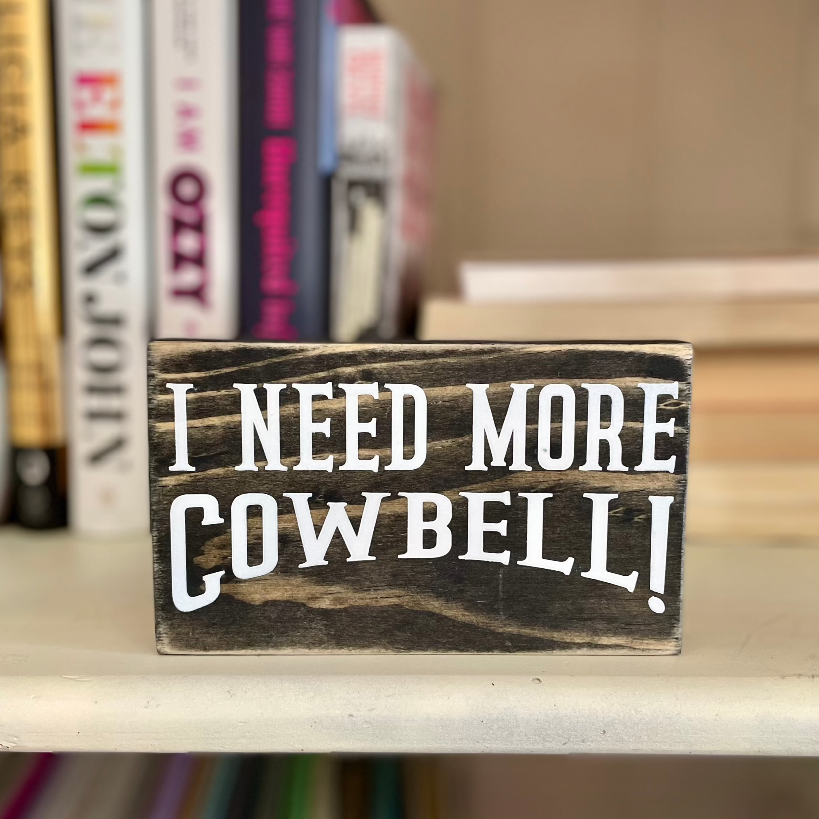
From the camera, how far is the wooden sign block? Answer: about 13.5 in
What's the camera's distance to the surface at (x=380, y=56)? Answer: about 18.8 in
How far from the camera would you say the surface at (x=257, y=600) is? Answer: about 13.5 in
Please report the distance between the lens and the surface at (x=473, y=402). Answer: about 13.4 in
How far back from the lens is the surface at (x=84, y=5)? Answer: about 17.0 in
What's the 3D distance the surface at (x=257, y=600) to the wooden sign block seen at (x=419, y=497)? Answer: about 2.2 in
